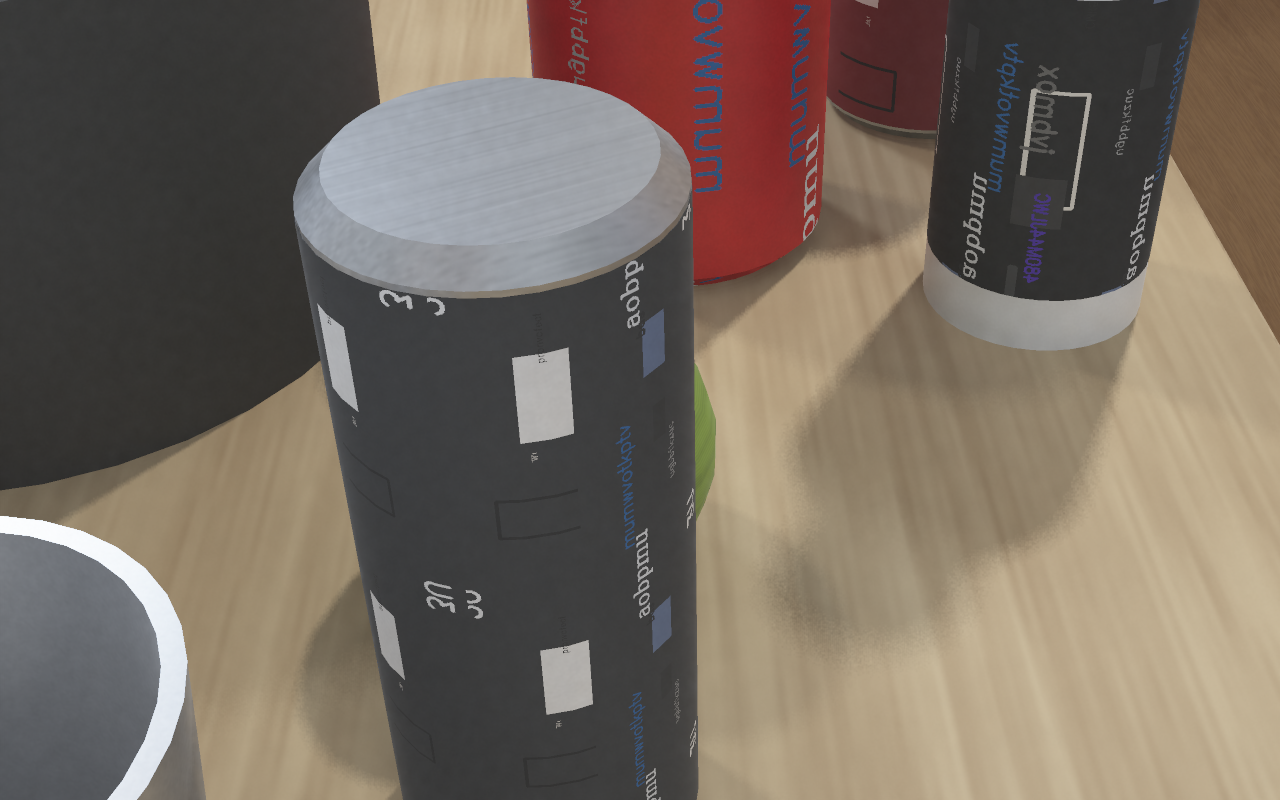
Query: In this image, is point (374, 688) over 20 inches away from the camera?
Result: No.
Query: What's the distance from my viewpoint to point (348, 153)? I need it in inches.
Result: The z-distance from the camera to point (348, 153) is 8.3 inches.
Query: Of the can located at (516, 432) and point (399, 671), which is a longer way from the camera?
Result: Of the pair the can located at (516, 432) and point (399, 671), the one farther out is point (399, 671).
Query: distance from camera to point (88, 633)? I need it in inches.
Result: The depth of point (88, 633) is 8.2 inches.
Query: Point (627, 689) nearer to the lens than point (129, 353)?
Result: Yes.
Query: How far from the camera would you say point (895, 242) is? I need it in inches.
Result: The distance from the camera to point (895, 242) is 17.3 inches.
Query: Could you tell me how far apart the can located at (516, 432) and point (129, 353) really are? I need it in inches.
Result: From the can located at (516, 432) to point (129, 353) it is 7.2 inches.
